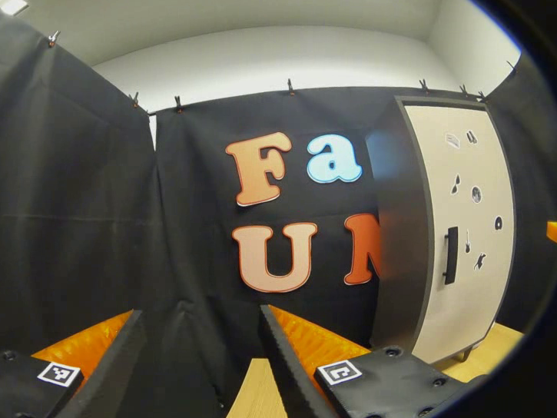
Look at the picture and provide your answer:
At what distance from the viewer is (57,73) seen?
36.5cm

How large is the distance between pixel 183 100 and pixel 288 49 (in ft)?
3.219

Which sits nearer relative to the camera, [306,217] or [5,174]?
[5,174]

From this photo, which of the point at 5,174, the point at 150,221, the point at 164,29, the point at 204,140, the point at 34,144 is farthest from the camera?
the point at 164,29

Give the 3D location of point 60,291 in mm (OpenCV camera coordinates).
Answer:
(-496, 243, 383)

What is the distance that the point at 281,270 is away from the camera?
0.996 metres

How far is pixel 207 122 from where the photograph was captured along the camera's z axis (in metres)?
1.089

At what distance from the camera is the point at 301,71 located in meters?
1.451

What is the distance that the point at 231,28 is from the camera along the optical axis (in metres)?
1.562

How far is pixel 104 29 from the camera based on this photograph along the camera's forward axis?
3.672ft

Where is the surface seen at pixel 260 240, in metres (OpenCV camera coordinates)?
(-0.070, 0.145, 1.009)

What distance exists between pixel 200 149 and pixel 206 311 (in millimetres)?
861

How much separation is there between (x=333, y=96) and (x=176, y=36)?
1.608 m

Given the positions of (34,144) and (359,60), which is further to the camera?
(359,60)

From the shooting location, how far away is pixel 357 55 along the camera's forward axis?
1.513 meters

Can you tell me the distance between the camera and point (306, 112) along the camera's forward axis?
1.062 metres

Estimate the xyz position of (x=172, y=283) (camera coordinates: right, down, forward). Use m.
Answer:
(-0.449, 0.388, 0.970)

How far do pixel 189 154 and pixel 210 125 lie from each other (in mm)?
190

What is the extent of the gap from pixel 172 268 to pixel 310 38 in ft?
6.749

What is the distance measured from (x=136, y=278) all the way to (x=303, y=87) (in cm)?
121.6

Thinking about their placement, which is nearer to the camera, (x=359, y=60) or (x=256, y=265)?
(x=256, y=265)

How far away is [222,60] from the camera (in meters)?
1.460

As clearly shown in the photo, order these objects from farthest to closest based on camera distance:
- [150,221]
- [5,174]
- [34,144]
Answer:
[150,221] > [34,144] > [5,174]
